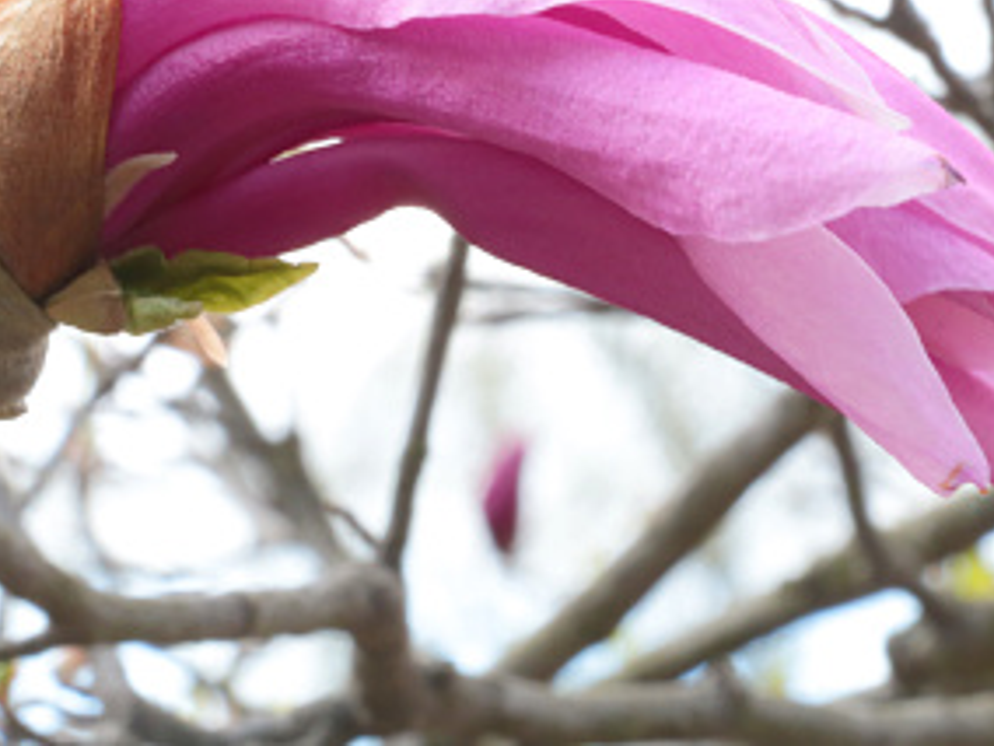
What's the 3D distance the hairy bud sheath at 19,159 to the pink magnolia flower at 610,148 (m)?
~0.045 metres
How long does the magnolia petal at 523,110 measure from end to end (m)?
That's around 0.059 metres.
